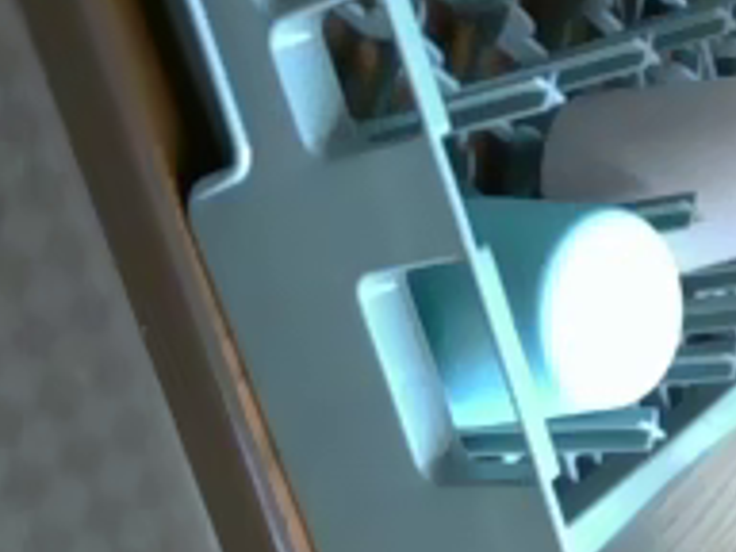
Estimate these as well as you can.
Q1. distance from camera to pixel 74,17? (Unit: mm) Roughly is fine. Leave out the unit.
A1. 356

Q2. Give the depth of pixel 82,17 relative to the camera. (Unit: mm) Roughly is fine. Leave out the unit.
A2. 357

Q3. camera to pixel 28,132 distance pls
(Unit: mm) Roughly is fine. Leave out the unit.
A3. 347

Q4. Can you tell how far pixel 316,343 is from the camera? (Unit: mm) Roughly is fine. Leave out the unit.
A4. 360

